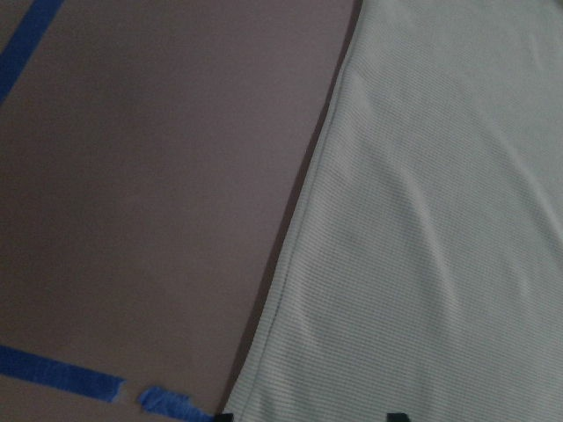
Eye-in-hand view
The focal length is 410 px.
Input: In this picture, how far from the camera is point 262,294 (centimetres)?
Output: 19.6
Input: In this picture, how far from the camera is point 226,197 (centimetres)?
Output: 19.7
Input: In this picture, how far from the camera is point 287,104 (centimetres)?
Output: 21.6
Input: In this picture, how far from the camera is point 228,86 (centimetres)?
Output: 20.6
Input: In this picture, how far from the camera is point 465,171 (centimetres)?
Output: 25.1
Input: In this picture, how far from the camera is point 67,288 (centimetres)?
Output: 16.8
